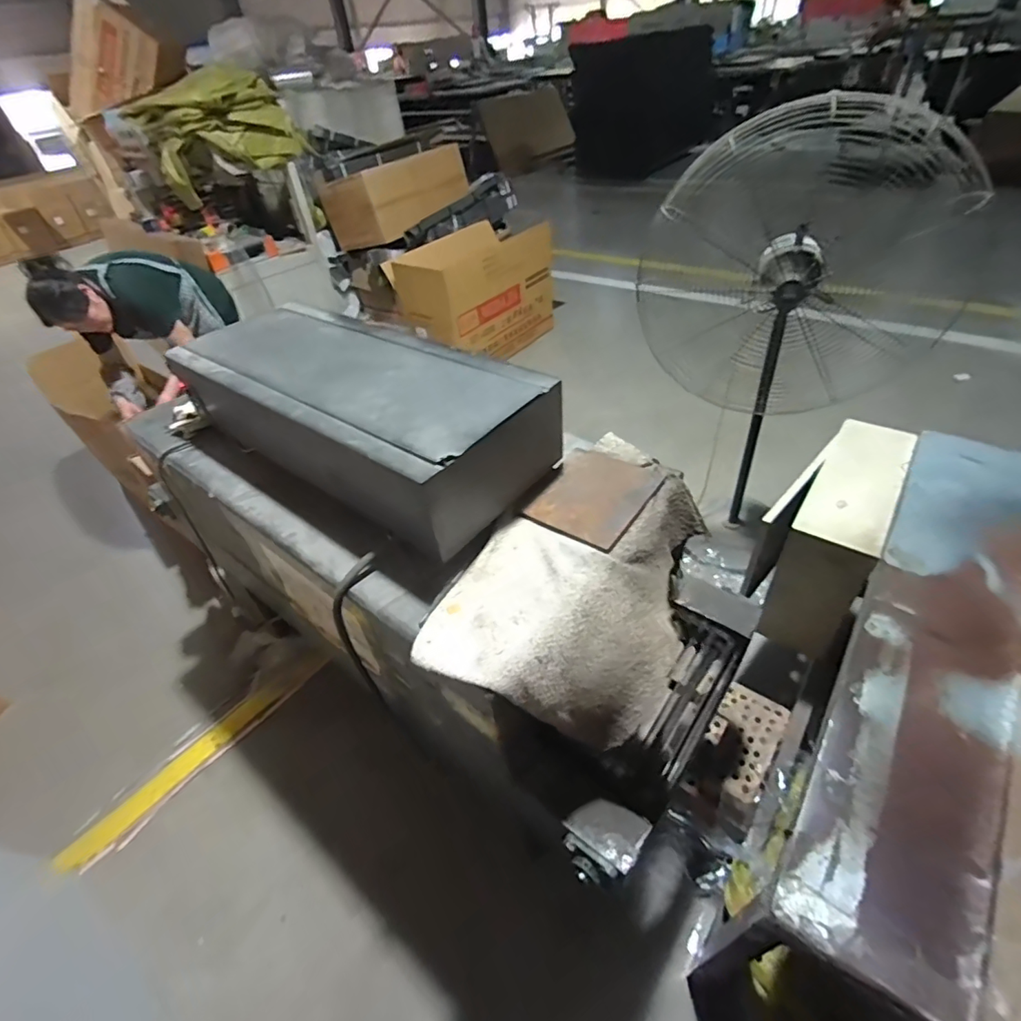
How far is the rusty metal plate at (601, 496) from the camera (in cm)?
87.2
